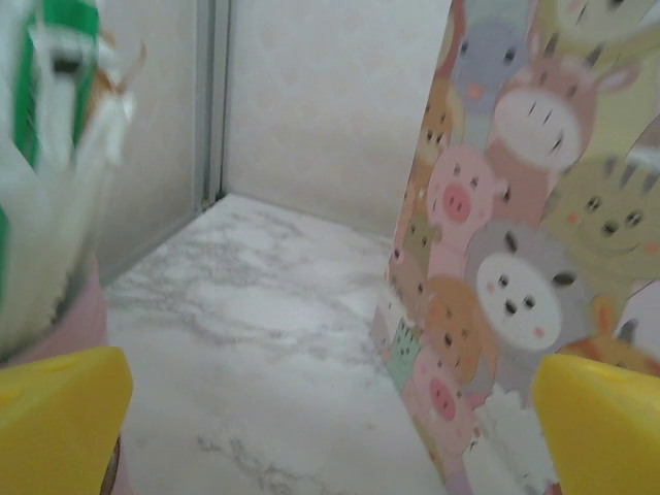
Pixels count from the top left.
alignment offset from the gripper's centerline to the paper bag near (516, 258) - Right: 83 mm / down: 22 mm
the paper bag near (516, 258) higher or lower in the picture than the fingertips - Higher
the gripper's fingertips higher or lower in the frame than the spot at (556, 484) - Higher
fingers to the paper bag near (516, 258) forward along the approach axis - 90 mm
